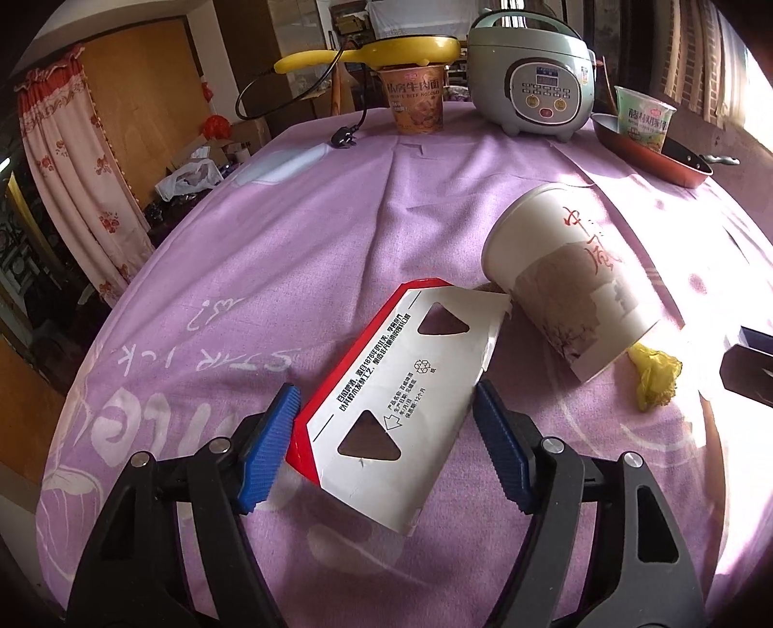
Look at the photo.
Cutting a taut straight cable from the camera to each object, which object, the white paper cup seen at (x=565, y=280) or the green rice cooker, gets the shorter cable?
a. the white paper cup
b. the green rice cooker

a

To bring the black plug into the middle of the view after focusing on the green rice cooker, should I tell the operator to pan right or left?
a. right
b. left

b

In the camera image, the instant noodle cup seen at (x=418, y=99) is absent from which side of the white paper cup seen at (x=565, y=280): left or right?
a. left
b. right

b

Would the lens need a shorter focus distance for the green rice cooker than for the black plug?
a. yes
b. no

a

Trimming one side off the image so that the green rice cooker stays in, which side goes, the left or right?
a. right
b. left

b

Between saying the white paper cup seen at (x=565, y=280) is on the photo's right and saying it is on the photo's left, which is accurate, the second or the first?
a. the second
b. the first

b

